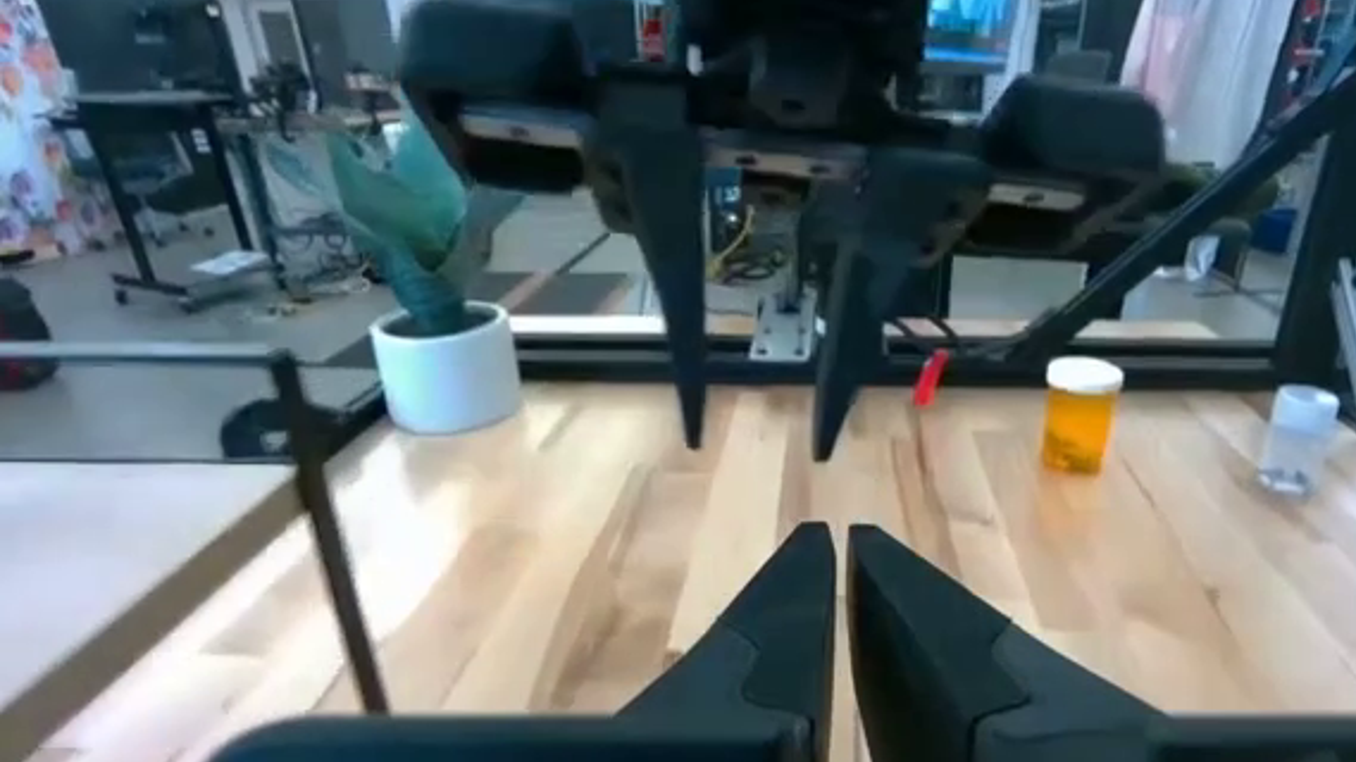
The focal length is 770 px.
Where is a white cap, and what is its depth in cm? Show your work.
Position in the image: (1087, 377)
Edges: (1047, 376), (1121, 376)
Size in the image = 1121 - 1047 = 74 px
Real size ≈ 4.4 cm
Distance = focal length · real size / size in the image = 770 · 4.4 / 74 = 45.8 cm
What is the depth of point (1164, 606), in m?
0.376
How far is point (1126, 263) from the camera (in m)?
0.594
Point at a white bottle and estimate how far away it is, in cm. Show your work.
Position in the image: (1304, 413)
Edges: (1285, 495), (1312, 386)
Size in the image = √((1312 - 1285)² + (495 - 386)²) = 112 px
Real size ≈ 6.8 cm
Distance = focal length · real size / size in the image = 770 · 6.8 / 112 = 46.8 cm
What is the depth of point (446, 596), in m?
0.391
